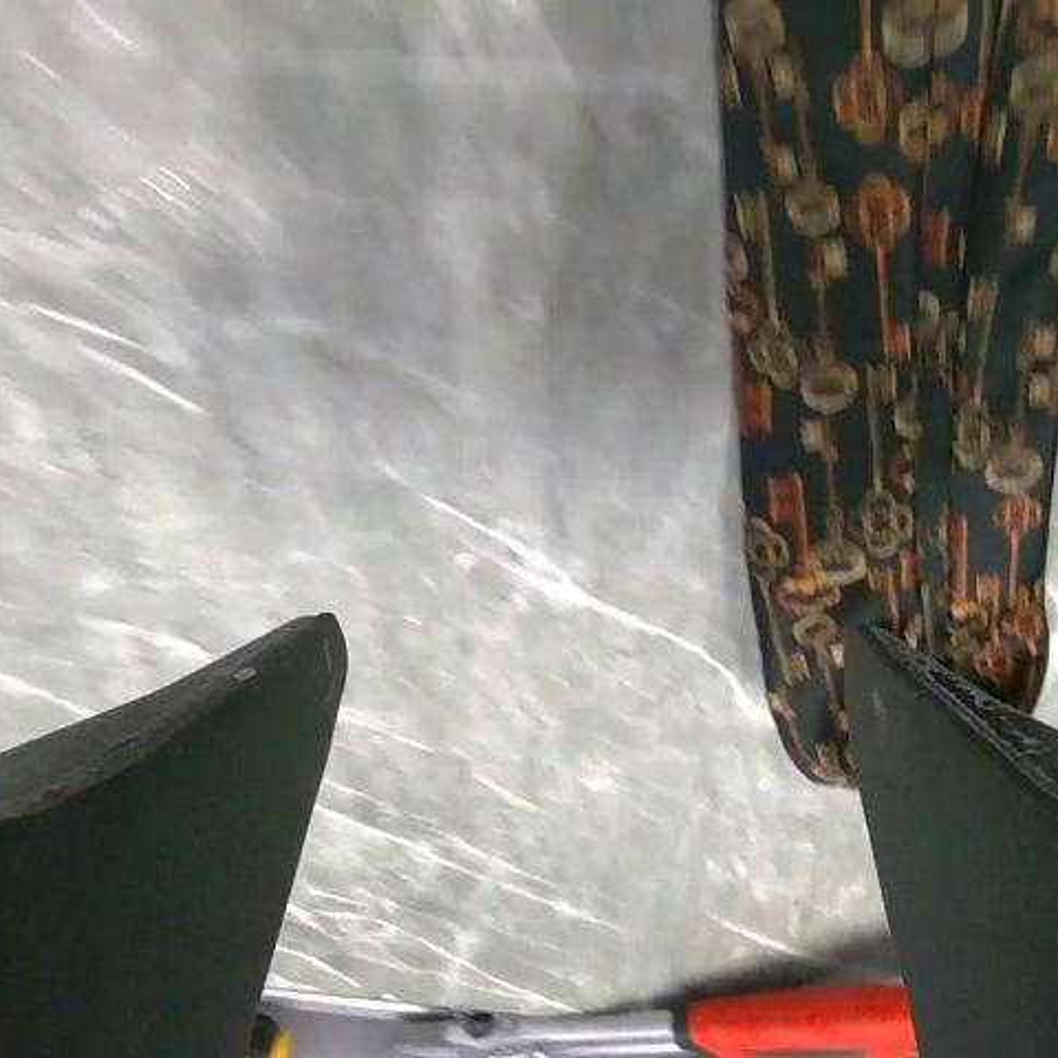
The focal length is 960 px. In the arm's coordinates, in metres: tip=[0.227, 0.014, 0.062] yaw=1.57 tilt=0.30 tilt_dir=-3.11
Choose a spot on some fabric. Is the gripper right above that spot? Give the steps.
Fabric: at (922, 111)
Going straight down, the gripper lands at: (605, 460)
Gap right in the picture ≈ 0.052 m
Gap up in the picture ≈ 0.070 m
Picture right, in the arm's axes = (cos(yaw), sin(yaw)) = (cos(1.57), sin(1.57)) = (0.001, 1.000)
Picture up, in the arm's axes = (-sin(yaw), cos(yaw)) = (-1.000, 0.001)
Move = gap right × picture right + gap up × picture up = 0.052 × (0.001, 1.000) + 0.070 × (-1.000, 0.001) = (-0.070, 0.052) m
New position = tip + move = (0.227, 0.014) + (-0.070, 0.052) = (0.157, 0.066) m
Distance to move = √((-0.070)² + 0.052²) = 0.087 m
Lined up (within 0.02 m)? 0.087 ≥ 0.02, so no
